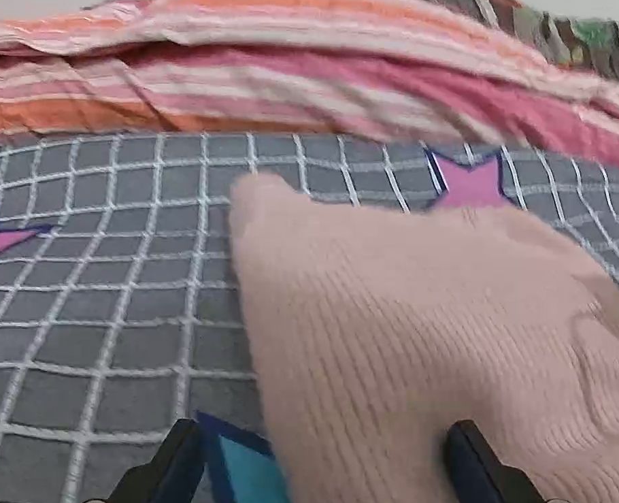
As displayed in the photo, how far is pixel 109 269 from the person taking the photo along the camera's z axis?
0.26 meters

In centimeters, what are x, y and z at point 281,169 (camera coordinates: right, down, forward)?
(-2.4, -7.1, 35.9)

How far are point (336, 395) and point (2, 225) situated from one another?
35.0 cm

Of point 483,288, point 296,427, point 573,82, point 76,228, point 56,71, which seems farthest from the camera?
point 573,82

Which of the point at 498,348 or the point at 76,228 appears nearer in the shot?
the point at 498,348

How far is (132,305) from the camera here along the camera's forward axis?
22.3 cm

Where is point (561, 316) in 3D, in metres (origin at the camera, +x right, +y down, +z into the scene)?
(0.109, 0.025, 0.156)

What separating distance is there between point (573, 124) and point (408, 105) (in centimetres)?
20.4

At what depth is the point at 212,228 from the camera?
321 millimetres

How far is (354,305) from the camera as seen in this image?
0.501 ft

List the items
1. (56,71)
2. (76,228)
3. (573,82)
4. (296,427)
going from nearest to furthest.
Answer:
(296,427) → (76,228) → (56,71) → (573,82)

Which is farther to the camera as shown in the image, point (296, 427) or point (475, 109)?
point (475, 109)

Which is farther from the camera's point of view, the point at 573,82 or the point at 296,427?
the point at 573,82

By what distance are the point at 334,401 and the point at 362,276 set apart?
6.5 centimetres

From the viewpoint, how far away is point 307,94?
39.0cm

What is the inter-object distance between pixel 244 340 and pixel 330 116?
26.8 cm

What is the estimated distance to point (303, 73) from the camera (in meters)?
0.39

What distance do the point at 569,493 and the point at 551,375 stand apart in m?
0.05

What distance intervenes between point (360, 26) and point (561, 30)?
382 millimetres

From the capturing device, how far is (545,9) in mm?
525

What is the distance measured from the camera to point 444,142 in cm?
41.1

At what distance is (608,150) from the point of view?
15.98 inches

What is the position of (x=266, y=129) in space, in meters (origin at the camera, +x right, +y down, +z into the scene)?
(-0.042, -0.120, 0.398)
